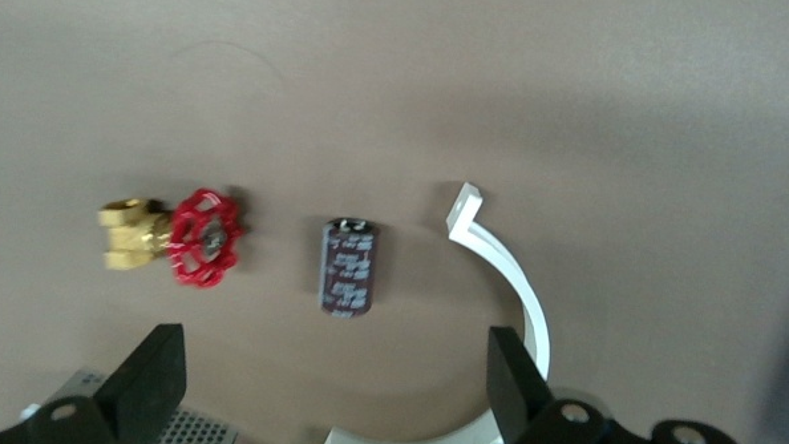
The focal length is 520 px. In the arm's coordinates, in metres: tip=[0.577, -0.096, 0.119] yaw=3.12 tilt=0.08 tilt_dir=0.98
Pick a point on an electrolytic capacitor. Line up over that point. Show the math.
Electrolytic capacitor: at (352, 269)
Going straight down, the gripper lands at: (357, 248)
Error right in the picture ≈ -0.003 m
Error up in the picture ≈ -0.011 m
Picture right, in the arm's axes = (cos(yaw), sin(yaw)) = (cos(3.12), sin(3.12)) = (-1.000, 0.022)
Picture up, in the arm's axes = (-sin(yaw), cos(yaw)) = (-0.022, -1.000)
Move = error right · picture right + error up · picture up = -0.003 · (-1.000, 0.022) + (-0.011) · (-0.022, -1.000) = (0.003, 0.011) m
Target = tip + move = (0.577, -0.096) + (0.003, 0.011) = (0.580, -0.085) m
Length of the move = √(0.003² + 0.011²) = 0.011 m
Already lined up (within 0.02 m)? 0.011 < 0.02, so yes
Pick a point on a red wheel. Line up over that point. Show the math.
Red wheel: at (193, 237)
Going straight down, the gripper lands at: (357, 248)
Error right in the picture ≈ -0.080 m
Error up in the picture ≈ 0.011 m
Picture right, in the arm's axes = (cos(yaw), sin(yaw)) = (cos(3.12), sin(3.12)) = (-1.000, 0.022)
Picture up, in the arm's axes = (-sin(yaw), cos(yaw)) = (-0.022, -1.000)
Move = error right · picture right + error up · picture up = -0.080 · (-1.000, 0.022) + 0.011 · (-0.022, -1.000) = (0.080, -0.013) m
Target = tip + move = (0.577, -0.096) + (0.080, -0.013) = (0.657, -0.109) m
Length of the move = √(0.080² + (-0.013)²) = 0.081 m
Already lined up (within 0.02 m)? 0.081 ≥ 0.02, so no
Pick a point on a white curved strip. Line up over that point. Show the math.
White curved strip: at (513, 281)
Going straight down, the gripper lands at: (357, 248)
Error right in the picture ≈ 0.080 m
Error up in the picture ≈ -0.017 m
Picture right, in the arm's axes = (cos(yaw), sin(yaw)) = (cos(3.12), sin(3.12)) = (-1.000, 0.022)
Picture up, in the arm's axes = (-sin(yaw), cos(yaw)) = (-0.022, -1.000)
Move = error right · picture right + error up · picture up = 0.080 · (-1.000, 0.022) + (-0.017) · (-0.022, -1.000) = (-0.080, 0.019) m
Target = tip + move = (0.577, -0.096) + (-0.080, 0.019) = (0.497, -0.077) m
Length of the move = √((-0.080)² + 0.019²) = 0.082 m
Already lined up (within 0.02 m)? 0.082 ≥ 0.02, so no
